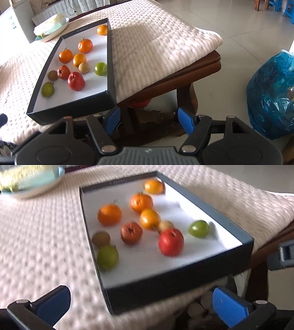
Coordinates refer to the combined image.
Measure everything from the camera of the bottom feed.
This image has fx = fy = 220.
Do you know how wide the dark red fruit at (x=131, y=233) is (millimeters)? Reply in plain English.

The real-world width of the dark red fruit at (x=131, y=233) is close to 31 millimeters.

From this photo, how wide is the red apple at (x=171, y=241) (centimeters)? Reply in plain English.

The width of the red apple at (x=171, y=241) is 3.3 centimeters.

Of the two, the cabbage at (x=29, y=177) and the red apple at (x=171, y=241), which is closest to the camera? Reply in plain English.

Looking at the cabbage at (x=29, y=177) and the red apple at (x=171, y=241), the camera sits closer to the red apple.

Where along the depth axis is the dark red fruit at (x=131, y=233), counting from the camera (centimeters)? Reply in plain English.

From the lens, the dark red fruit at (x=131, y=233) is about 29.8 centimeters away.

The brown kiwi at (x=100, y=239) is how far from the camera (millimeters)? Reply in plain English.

The brown kiwi at (x=100, y=239) appears at a camera distance of 303 millimeters.

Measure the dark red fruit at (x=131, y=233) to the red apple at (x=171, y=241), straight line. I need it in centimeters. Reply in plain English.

The direct distance between the dark red fruit at (x=131, y=233) and the red apple at (x=171, y=241) works out to 6.0 centimeters.

